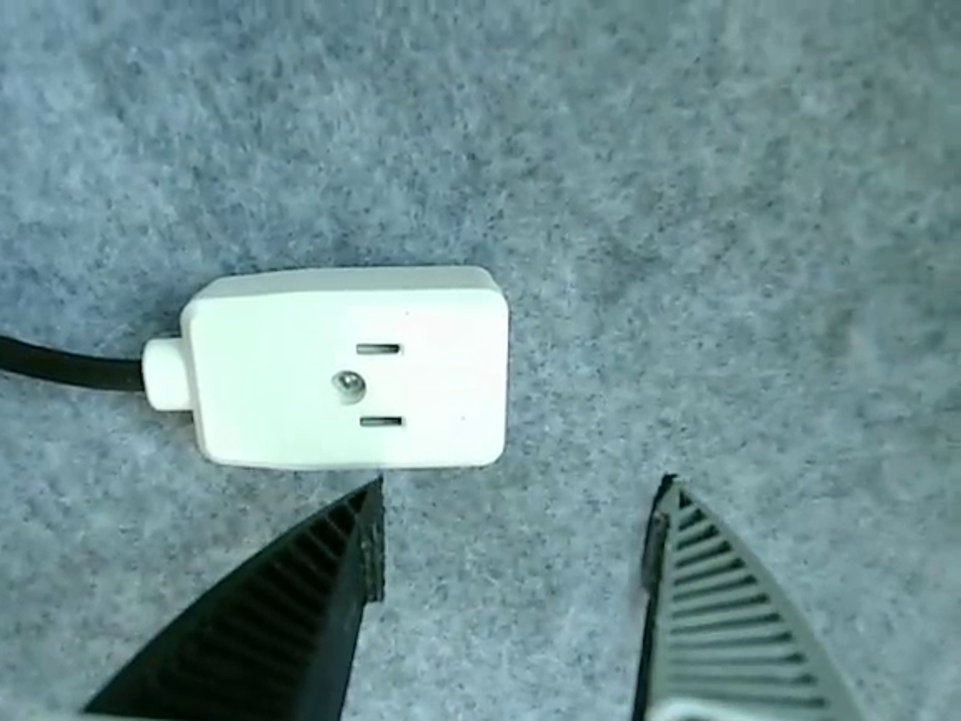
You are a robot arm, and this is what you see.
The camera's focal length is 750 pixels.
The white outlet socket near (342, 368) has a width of 3 cm.
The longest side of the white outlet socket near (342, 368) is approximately 6 cm.
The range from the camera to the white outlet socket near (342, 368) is 12 cm.
